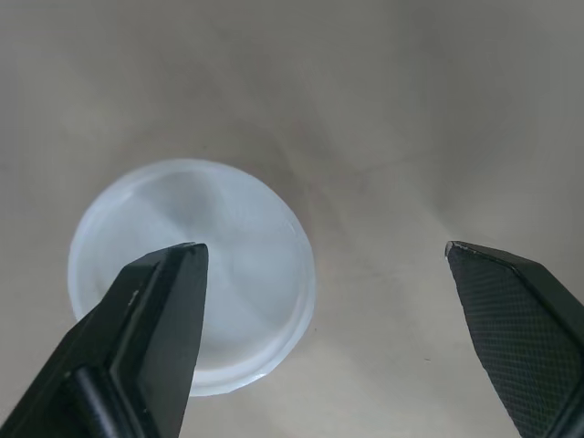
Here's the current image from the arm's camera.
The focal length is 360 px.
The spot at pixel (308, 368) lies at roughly 10.7 cm from the camera.
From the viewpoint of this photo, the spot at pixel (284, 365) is 10.6 cm away.
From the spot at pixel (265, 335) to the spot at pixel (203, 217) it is 3.9 cm.
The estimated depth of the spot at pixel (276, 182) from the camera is 10.4 cm.
